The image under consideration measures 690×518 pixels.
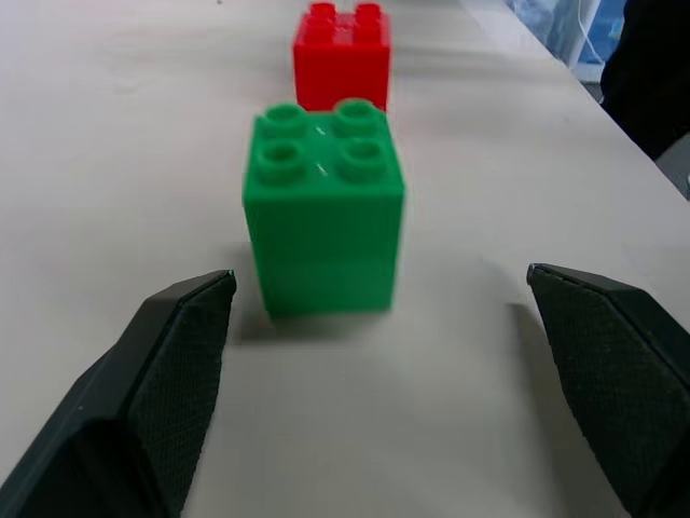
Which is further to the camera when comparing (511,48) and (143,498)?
(511,48)

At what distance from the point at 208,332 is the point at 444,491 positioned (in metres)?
0.053

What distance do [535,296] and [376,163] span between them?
0.165 ft

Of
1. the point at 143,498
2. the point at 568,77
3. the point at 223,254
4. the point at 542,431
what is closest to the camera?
the point at 143,498

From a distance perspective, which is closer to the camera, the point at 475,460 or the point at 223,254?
the point at 475,460

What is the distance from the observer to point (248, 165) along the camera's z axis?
8.5cm

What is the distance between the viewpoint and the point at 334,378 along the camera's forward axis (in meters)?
0.090

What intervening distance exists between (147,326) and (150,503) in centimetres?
2.6

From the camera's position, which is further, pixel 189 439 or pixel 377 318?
pixel 377 318

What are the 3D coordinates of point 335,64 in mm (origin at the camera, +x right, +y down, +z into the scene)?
(-3, -63, 136)

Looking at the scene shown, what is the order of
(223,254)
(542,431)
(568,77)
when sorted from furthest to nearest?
(568,77) → (223,254) → (542,431)

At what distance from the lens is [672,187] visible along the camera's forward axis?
0.466 feet

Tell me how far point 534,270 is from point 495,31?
201 mm

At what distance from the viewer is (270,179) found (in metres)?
0.081

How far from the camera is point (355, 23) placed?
0.139 m

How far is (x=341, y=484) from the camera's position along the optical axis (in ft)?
0.247

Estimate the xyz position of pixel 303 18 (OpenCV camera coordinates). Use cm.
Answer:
(-1.4, -8.3, 14.4)

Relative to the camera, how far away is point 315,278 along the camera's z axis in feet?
0.306

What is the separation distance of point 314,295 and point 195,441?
38 mm

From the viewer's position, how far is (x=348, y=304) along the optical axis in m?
0.100

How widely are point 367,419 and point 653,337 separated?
51mm

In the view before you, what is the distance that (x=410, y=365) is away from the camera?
9.3cm

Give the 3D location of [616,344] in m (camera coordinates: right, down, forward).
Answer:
(0.044, 0.014, 0.069)
